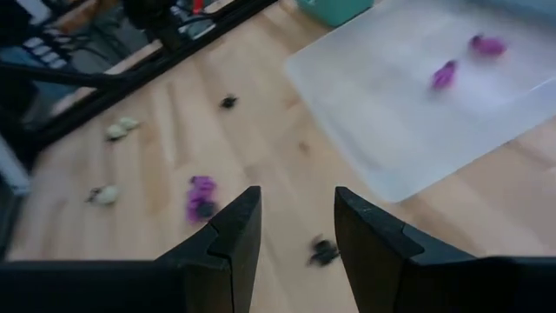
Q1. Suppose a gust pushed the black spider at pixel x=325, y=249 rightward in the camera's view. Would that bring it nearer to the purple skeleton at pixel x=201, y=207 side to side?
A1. No

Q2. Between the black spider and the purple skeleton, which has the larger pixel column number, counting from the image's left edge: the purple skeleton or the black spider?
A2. The black spider

